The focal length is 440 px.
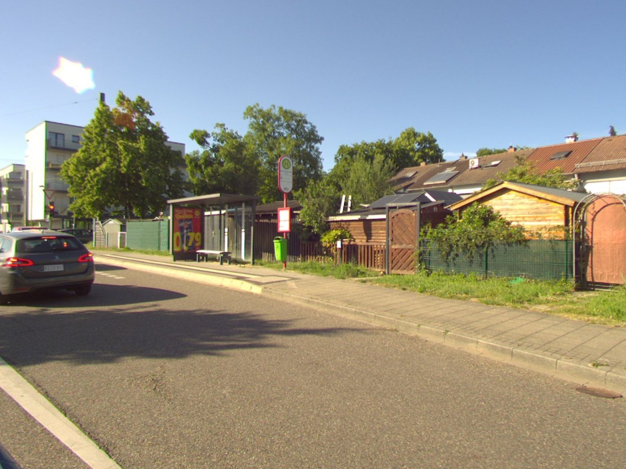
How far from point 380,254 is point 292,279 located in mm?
3269

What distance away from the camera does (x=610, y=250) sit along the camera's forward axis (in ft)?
29.4

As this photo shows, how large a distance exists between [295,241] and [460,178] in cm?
2493

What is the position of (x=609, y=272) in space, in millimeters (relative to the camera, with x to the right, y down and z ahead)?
(6265, 793, 8976)

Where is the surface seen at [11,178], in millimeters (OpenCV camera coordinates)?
(-53639, -9791, 80645)

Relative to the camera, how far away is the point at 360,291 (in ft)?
31.0

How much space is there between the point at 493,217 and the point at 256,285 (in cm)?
652

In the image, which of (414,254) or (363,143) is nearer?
(414,254)

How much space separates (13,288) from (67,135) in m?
64.3

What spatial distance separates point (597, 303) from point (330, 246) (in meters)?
8.63

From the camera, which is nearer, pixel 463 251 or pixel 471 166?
pixel 463 251

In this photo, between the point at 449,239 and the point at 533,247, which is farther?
the point at 449,239

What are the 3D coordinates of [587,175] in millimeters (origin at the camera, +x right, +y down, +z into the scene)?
(17862, -3697, 27625)

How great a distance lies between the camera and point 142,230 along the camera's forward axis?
988 inches

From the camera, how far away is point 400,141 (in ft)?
185

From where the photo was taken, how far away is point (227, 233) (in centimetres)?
1704

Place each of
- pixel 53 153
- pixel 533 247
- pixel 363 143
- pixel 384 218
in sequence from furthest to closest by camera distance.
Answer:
pixel 53 153 > pixel 363 143 > pixel 384 218 > pixel 533 247

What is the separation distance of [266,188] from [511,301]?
3686cm

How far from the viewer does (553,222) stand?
10.3 metres

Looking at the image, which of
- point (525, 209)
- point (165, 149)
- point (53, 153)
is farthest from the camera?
point (53, 153)

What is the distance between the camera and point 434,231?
1185cm

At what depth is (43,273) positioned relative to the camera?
8.99 m

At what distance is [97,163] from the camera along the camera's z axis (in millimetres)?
32048
